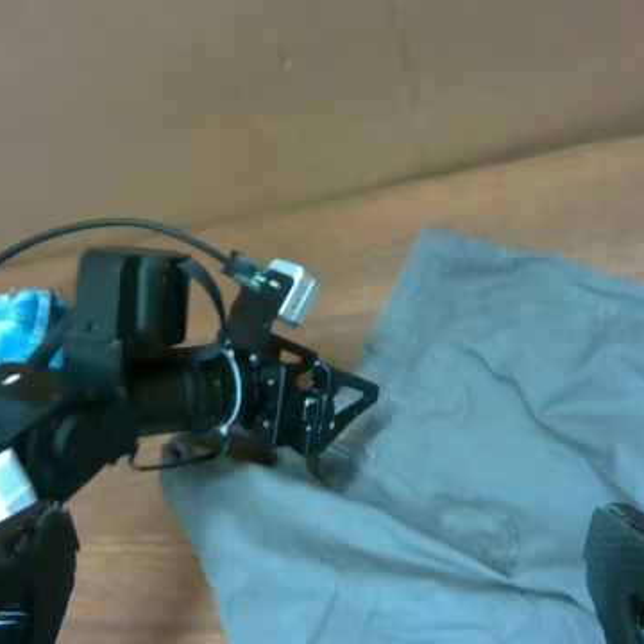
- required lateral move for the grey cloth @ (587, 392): right
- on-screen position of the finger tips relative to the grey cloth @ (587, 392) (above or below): below
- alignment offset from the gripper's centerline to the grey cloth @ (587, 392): right: 21.5 cm, down: 18.7 cm
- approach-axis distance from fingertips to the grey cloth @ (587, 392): 34.8 cm
